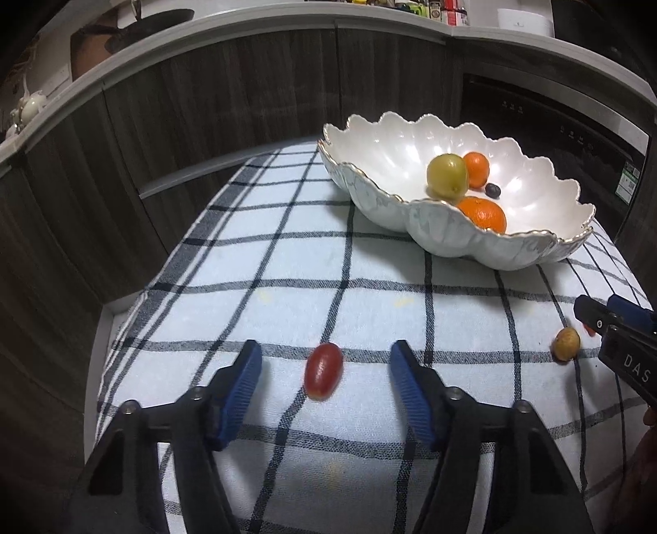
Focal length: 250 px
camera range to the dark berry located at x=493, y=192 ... 234mm
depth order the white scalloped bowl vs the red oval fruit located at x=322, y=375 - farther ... the white scalloped bowl
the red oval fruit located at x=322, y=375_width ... 18mm
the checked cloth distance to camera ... 188mm
